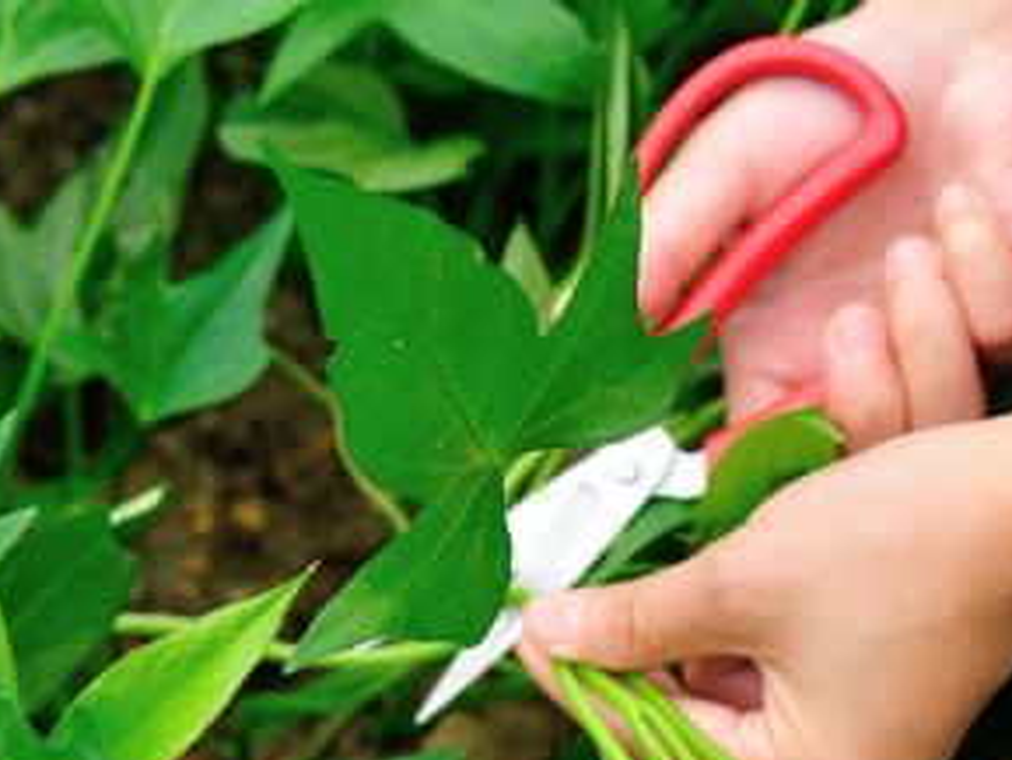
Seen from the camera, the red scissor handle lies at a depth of 82 cm.
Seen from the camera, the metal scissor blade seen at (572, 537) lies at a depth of 81 cm.
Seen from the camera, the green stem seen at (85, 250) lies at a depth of 87 cm.
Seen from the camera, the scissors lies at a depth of 81 cm.
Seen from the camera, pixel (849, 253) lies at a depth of 86 cm.
